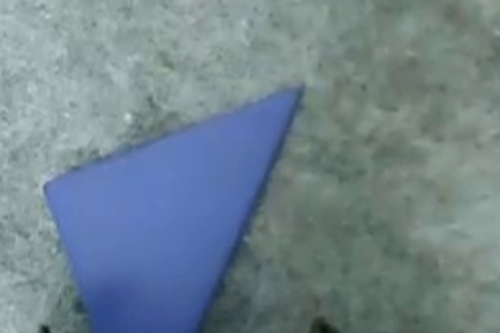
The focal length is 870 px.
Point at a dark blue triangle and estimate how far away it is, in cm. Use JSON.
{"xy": [165, 242], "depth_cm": 12.6}
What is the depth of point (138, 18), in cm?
13.7
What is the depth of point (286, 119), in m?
0.13
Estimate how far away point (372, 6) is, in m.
0.14
